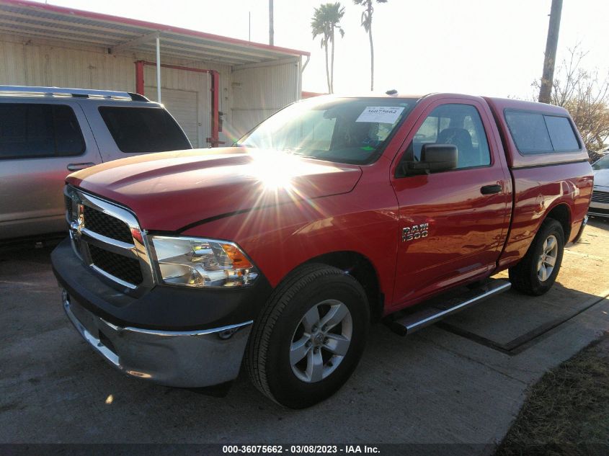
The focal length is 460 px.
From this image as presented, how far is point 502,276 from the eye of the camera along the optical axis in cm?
551

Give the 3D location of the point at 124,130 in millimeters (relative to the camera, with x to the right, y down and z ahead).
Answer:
(-2094, -1131, 5355)

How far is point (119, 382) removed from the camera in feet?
9.62

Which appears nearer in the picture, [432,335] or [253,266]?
[253,266]

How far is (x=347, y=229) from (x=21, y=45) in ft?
41.9

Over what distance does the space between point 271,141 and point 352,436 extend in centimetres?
228

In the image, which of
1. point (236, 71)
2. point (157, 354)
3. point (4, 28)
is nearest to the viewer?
point (157, 354)

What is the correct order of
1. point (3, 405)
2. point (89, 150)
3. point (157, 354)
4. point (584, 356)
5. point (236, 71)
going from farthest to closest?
point (236, 71), point (89, 150), point (584, 356), point (3, 405), point (157, 354)

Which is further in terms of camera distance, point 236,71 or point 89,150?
point 236,71

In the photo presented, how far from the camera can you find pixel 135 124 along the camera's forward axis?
547 cm

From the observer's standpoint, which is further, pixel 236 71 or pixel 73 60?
pixel 236 71

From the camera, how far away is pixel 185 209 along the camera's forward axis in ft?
7.10

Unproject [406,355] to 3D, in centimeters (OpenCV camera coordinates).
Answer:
(77, 96, 348)

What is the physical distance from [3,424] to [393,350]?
2546 millimetres

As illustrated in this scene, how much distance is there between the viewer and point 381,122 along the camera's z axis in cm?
321

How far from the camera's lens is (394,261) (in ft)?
9.67

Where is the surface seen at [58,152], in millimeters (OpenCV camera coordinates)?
(-2614, -805, 4902)

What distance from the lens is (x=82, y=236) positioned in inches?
108

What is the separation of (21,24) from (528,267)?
1159 cm

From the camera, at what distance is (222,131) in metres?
16.0

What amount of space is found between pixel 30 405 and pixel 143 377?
37.9 inches

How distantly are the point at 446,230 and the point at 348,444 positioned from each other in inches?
62.3

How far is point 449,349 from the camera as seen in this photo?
362cm
